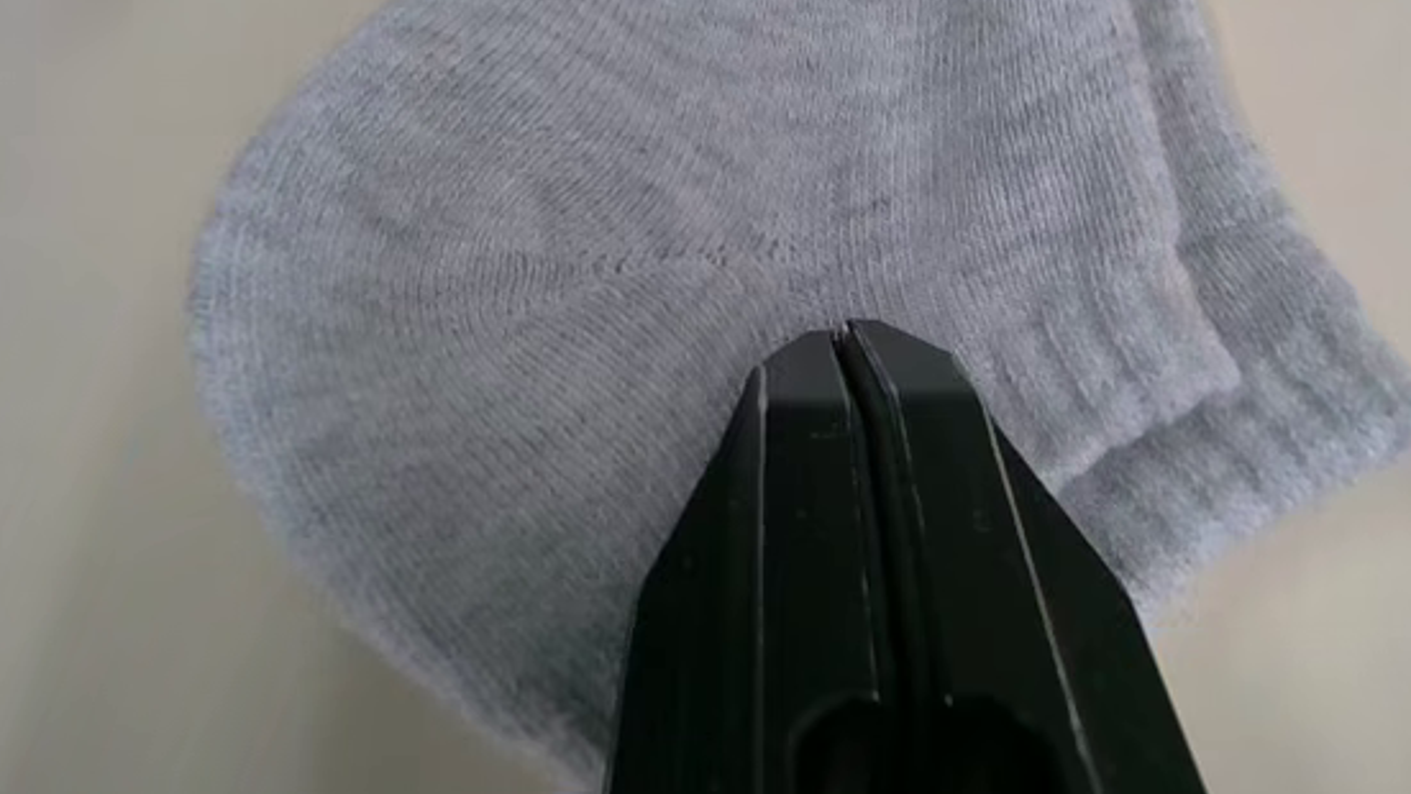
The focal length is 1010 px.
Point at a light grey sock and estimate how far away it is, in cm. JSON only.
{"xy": [764, 60], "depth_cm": 11.5}
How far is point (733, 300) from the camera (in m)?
0.099
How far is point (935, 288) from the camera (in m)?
0.100
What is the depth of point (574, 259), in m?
0.098
